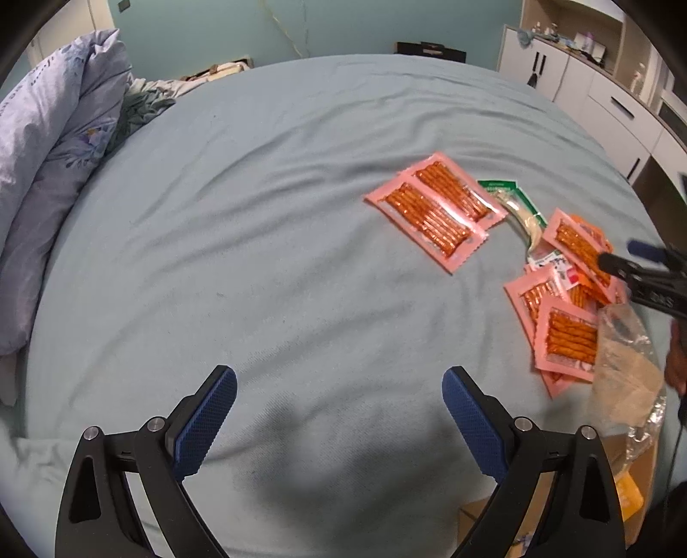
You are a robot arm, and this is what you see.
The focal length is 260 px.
(1) Point (555,385) — depth? Reply in plain English.
Solution: The distance between the lens and point (555,385) is 151 mm.
(2) What is the distance between the camera and the bed at (266,223)? Reply in plain English.
Solution: The distance from the camera to the bed at (266,223) comes out to 229 mm.
(3) How much extra distance from the camera does point (374,145) have compared with point (425,280)? Reply in plain English.
Solution: Along the optical axis, point (374,145) is offset behind point (425,280) by 82 mm.
(4) What's the depth to point (565,342)? Reply in plain English.
Solution: From the look of it, point (565,342) is 160 mm from the camera.
(5) Estimate depth: point (237,274). Reply in plain English.
Solution: Along the camera's viewing axis, point (237,274) is 206 mm out.
